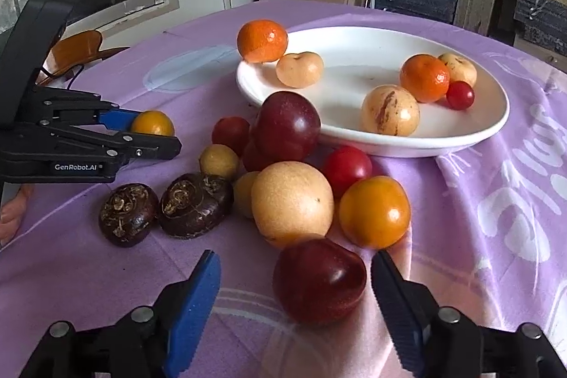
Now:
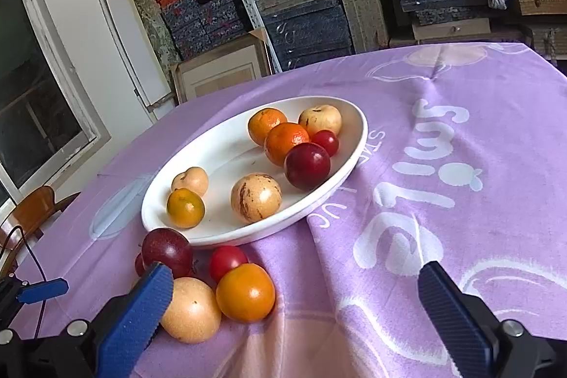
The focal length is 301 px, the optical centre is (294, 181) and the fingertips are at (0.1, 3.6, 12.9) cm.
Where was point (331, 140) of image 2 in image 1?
[469, 95]
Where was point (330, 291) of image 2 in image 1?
[467, 245]
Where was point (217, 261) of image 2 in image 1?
[339, 162]
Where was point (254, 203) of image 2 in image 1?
[396, 116]
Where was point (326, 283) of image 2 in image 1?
[462, 234]
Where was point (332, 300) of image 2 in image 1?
[470, 255]
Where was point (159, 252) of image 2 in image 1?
[289, 117]
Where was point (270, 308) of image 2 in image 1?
[398, 238]
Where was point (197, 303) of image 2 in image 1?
[319, 202]
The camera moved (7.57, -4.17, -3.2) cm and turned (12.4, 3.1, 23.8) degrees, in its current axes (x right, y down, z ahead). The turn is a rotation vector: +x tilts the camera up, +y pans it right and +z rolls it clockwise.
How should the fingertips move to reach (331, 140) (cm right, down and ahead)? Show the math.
Same point in image 1: (469, 95)
Lens distortion: too large to triangulate
Depth by eye ~ 28.8 cm
Right of the camera = (x - centre x) * depth / focal length = (331 - 294) * 28.8 / 301 = 3.5 cm
Down from the camera = (y - centre y) * depth / focal length = (140 - 181) * 28.8 / 301 = -3.9 cm
From the fingertips = (right, down, depth) - fingertips = (3.5, -3.9, 28.8) - (0.1, 3.6, 12.9) = (3.4, -7.5, 15.9) cm
Between the fingers? no
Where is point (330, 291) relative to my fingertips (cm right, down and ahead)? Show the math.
Same point in image 1: (467, 245)
Lens distortion: too large to triangulate
Depth by eye ~ 17.0 cm
Right of the camera ~ 2.1 cm
Down from the camera ~ 6.6 cm
From the fingertips = (right, down, depth) - fingertips = (2.1, 6.6, 17.0) - (0.1, 3.6, 12.9) = (2.0, 3.0, 4.1) cm
Between the fingers? no
